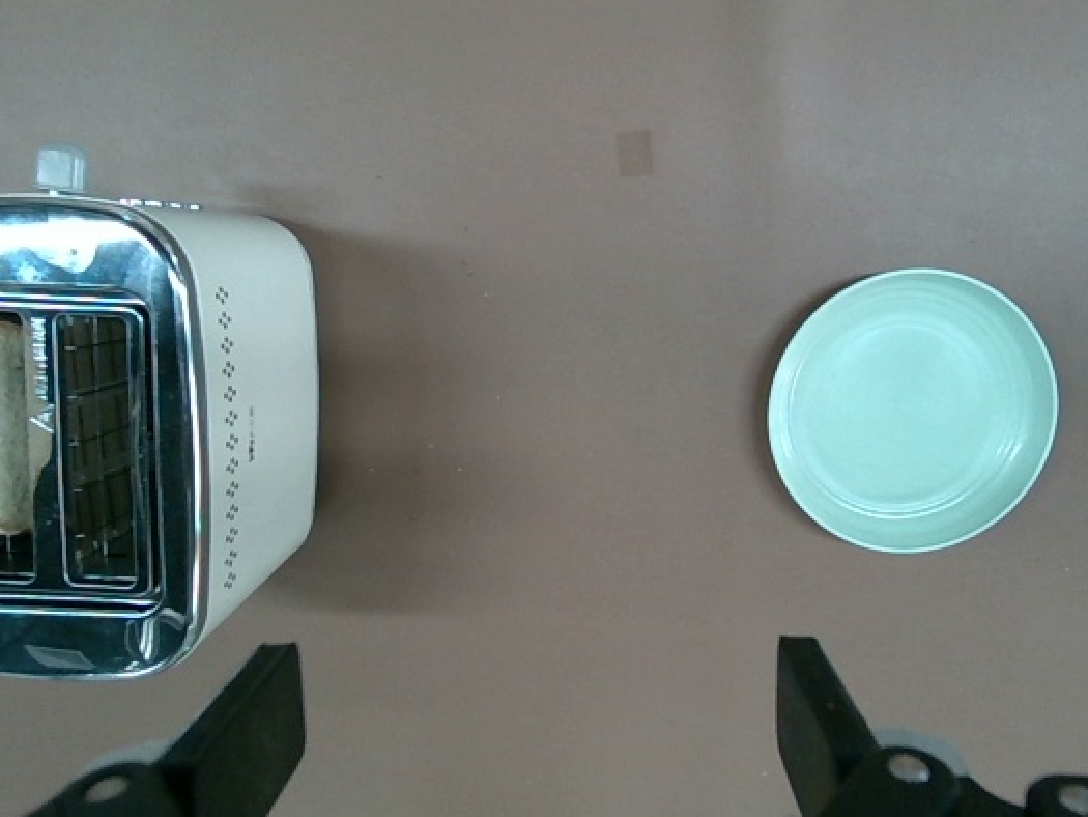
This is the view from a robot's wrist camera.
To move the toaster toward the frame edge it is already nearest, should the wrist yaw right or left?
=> right
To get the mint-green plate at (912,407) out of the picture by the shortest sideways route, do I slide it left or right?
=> right
